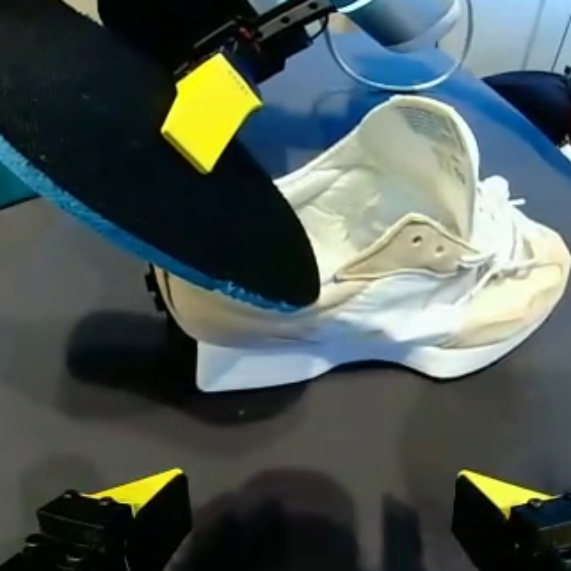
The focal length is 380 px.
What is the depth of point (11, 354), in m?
0.22
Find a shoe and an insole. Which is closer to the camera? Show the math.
Shoe: pixel (417, 264), depth ~ 16.7 cm
Insole: pixel (61, 114), depth ~ 5.7 cm
Compare the depths: 5.7 < 16.7
Closer to the camera: insole
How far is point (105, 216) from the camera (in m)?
0.06
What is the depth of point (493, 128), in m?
0.47
